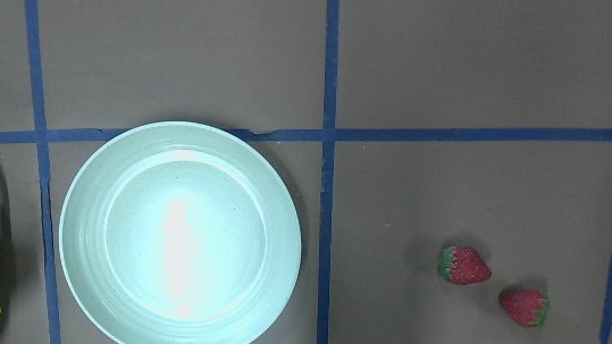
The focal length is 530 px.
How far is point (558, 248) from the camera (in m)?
0.432
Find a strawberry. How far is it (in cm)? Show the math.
Pixel: (461, 265)
Edges: (464, 246), (464, 284)
Size in the image = 284 − 246 = 38 px
Real size ≈ 2.9 cm
Distance from the camera = focal length × real size ÷ size in the image = 530 × 2.9 ÷ 38 = 40.4 cm
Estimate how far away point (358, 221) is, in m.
0.437
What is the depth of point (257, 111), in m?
0.425
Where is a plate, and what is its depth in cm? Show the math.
Pixel: (182, 238)
Edges: (59, 241), (300, 241)
Size in the image = 300 − 59 = 241 px
Real size ≈ 19.4 cm
Distance from the camera = focal length × real size ÷ size in the image = 530 × 19.4 ÷ 241 = 42.7 cm
